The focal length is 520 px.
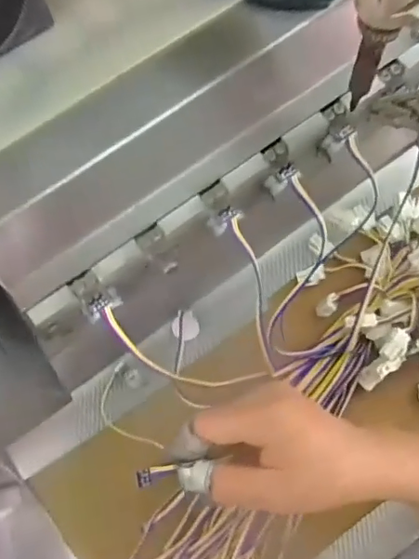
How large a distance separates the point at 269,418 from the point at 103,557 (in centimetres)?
25.6

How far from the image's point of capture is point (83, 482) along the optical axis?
43.9cm

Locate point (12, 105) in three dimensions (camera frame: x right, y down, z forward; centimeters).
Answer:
(-10.7, -9.4, 30.3)

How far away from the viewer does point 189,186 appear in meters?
0.32

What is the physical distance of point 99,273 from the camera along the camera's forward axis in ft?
0.98

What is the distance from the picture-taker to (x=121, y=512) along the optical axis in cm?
44.9

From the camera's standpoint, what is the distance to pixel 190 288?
1.574 ft

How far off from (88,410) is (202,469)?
0.21 meters

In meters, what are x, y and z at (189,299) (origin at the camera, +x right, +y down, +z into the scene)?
(-0.017, 0.019, 0.481)

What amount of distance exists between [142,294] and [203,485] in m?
0.22

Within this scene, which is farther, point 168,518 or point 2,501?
point 2,501

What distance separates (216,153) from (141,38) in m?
0.08

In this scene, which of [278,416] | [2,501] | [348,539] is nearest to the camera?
[278,416]

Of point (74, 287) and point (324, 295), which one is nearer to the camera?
point (74, 287)

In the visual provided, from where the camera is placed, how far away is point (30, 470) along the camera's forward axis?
16.93 inches

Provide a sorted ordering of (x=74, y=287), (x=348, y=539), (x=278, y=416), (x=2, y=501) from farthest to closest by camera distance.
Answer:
(x=2, y=501) > (x=348, y=539) > (x=74, y=287) > (x=278, y=416)

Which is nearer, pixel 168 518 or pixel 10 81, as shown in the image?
pixel 10 81

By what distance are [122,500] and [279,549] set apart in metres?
0.14

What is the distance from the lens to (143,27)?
1.042 ft

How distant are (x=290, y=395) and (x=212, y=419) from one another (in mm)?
46

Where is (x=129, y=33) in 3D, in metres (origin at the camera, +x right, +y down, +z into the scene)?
(-0.045, -0.141, 0.317)

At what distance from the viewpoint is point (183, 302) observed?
18.85 inches

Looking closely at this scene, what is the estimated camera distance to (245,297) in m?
0.46
